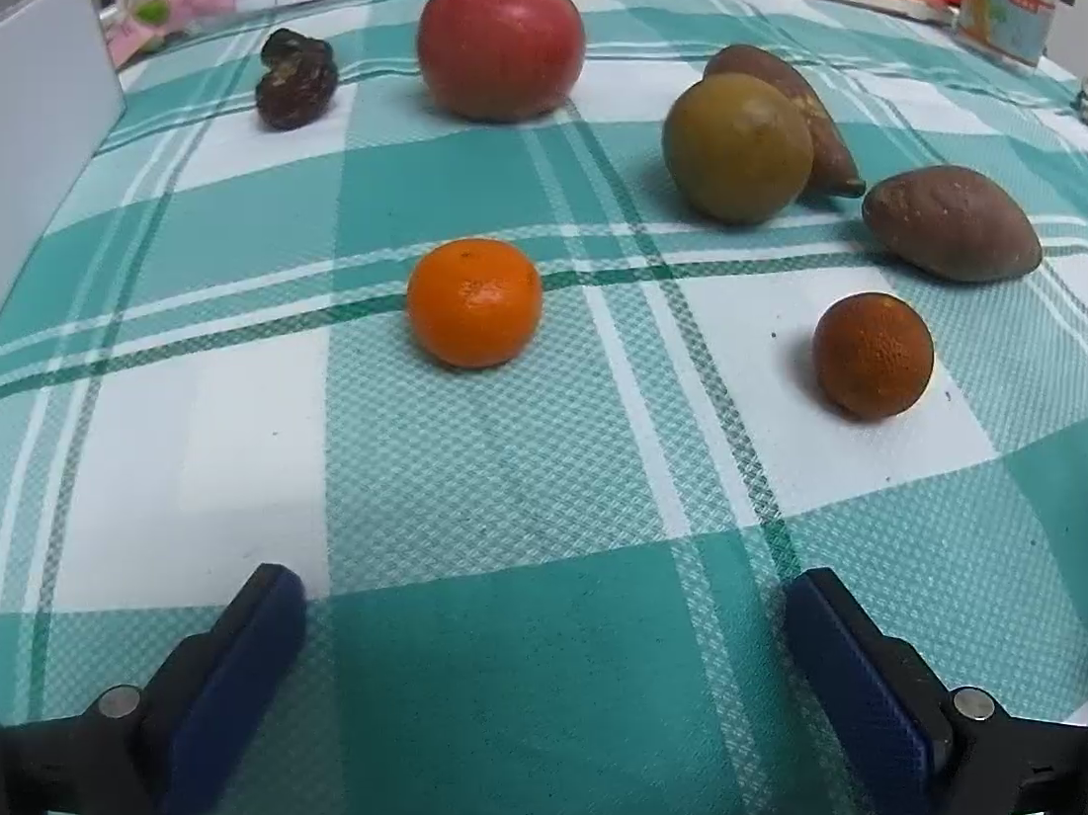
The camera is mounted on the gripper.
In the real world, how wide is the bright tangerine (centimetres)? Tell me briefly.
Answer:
Somewhere near 3.2cm.
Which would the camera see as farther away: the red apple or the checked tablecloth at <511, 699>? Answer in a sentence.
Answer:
The red apple is farther.
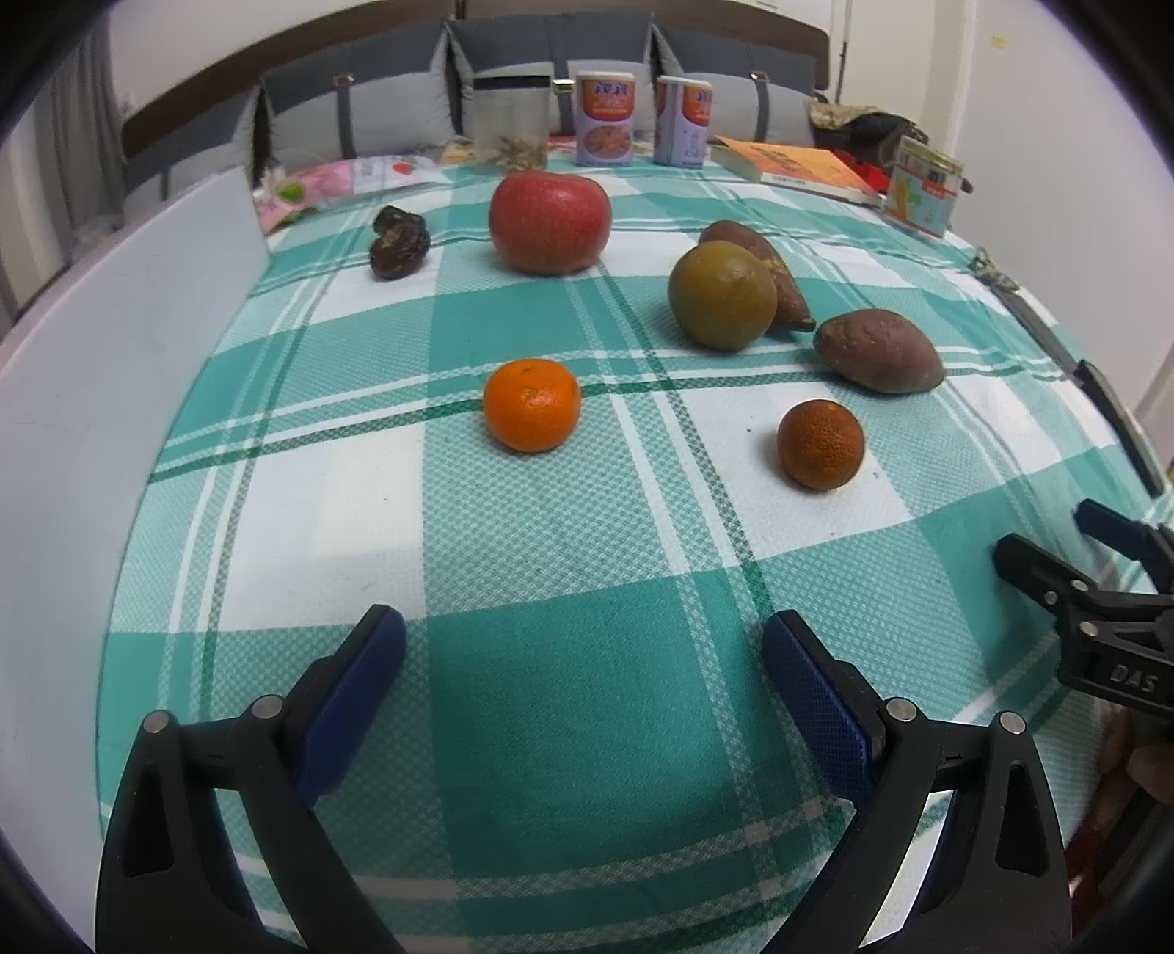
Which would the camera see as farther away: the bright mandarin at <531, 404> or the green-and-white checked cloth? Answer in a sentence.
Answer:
The bright mandarin is farther.
